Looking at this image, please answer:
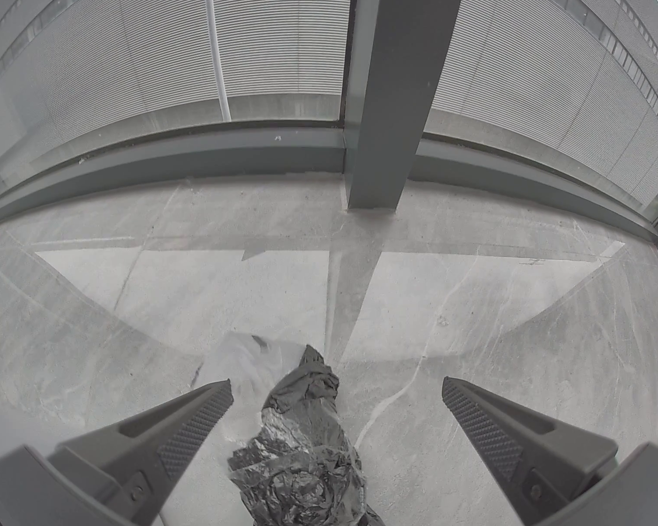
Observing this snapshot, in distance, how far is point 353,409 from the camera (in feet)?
0.52

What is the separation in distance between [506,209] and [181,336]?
19.23 inches

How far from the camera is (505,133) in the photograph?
1.076 ft

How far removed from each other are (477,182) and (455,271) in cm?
20.2

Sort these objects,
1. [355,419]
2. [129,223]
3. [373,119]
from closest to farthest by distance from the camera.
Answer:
1. [355,419]
2. [373,119]
3. [129,223]

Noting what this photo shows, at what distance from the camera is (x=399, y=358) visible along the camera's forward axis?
0.18 meters

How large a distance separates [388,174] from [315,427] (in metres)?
0.25

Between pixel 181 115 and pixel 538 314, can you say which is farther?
pixel 181 115

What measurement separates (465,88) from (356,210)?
29.7 cm

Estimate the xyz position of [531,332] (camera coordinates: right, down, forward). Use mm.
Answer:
(230, 77, 196)

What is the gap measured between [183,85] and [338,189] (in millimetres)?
310

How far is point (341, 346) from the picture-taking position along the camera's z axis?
0.19 metres

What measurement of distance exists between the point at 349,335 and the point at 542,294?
0.26m

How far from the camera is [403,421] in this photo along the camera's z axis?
0.15 metres

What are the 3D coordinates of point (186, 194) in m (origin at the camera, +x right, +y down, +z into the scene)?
(-0.212, -0.103, 0.297)

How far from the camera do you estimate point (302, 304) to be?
0.21 m

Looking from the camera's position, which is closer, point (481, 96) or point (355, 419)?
point (355, 419)

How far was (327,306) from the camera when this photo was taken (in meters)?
0.21

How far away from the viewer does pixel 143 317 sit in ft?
0.62

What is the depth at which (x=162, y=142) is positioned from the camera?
1.023ft

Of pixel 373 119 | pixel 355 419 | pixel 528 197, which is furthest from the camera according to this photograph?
pixel 528 197

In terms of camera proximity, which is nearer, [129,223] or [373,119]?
[373,119]

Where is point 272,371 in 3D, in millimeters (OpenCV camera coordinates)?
(-30, 56, 108)
